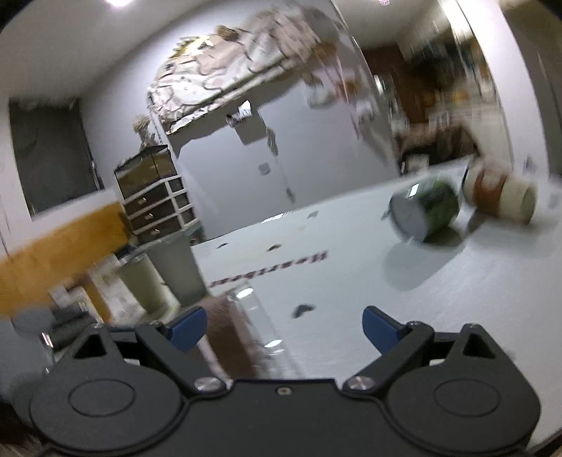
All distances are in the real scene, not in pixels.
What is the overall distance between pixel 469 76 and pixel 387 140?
2.05 meters

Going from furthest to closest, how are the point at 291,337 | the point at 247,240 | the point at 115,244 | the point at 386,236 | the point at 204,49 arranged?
1. the point at 115,244
2. the point at 204,49
3. the point at 247,240
4. the point at 386,236
5. the point at 291,337

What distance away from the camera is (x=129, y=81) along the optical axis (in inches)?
46.22

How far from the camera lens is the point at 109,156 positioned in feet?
4.49

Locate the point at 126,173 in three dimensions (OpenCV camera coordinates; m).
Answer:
(-0.890, -0.392, 1.218)

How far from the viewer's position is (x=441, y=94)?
252.2 centimetres

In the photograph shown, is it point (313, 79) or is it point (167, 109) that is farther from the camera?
point (167, 109)

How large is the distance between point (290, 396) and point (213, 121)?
1.40 m

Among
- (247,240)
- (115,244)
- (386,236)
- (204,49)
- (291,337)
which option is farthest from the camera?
(115,244)

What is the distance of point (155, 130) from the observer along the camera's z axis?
1278 millimetres

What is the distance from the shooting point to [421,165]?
1.11m

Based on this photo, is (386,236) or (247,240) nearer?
(386,236)

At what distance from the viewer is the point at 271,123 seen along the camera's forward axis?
119.6cm

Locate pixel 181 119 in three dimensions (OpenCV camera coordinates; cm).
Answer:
(-56.0, -66.3, 119.9)

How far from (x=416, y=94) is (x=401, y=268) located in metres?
3.40

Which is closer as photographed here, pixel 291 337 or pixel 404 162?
pixel 291 337

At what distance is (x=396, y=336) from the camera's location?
3.75 inches

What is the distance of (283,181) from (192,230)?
1.796ft

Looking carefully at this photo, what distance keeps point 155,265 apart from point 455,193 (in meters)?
0.46

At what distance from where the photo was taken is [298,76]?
1.08 m

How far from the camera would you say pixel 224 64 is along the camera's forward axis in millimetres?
1072

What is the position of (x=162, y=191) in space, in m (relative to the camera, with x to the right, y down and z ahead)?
(-0.625, -0.264, 1.189)

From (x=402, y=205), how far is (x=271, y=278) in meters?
0.22
